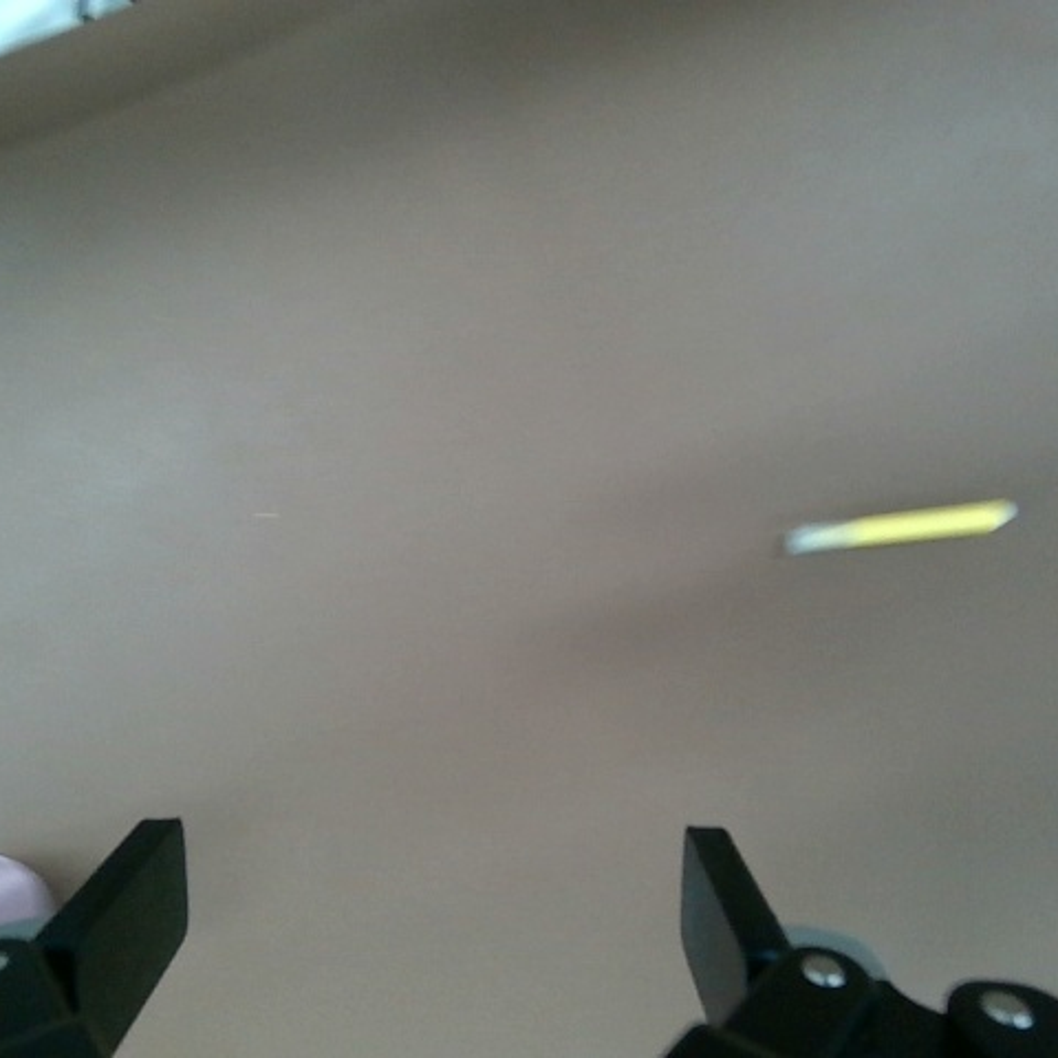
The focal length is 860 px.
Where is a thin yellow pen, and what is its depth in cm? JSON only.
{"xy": [902, 530], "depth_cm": 52.5}
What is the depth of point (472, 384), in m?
0.518
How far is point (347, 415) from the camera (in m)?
0.519
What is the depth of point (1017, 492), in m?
0.528
